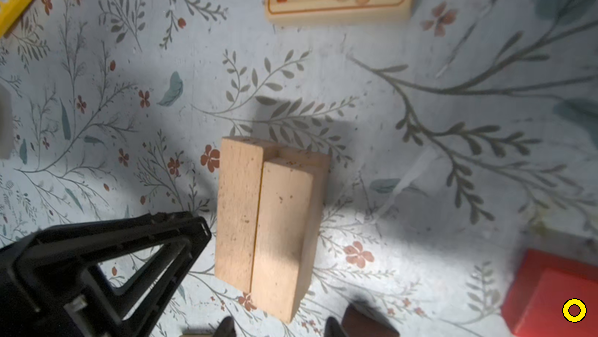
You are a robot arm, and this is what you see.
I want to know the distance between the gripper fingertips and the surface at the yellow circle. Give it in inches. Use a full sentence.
The gap between the jaw tips and the surface at the yellow circle is about 4.0 inches.
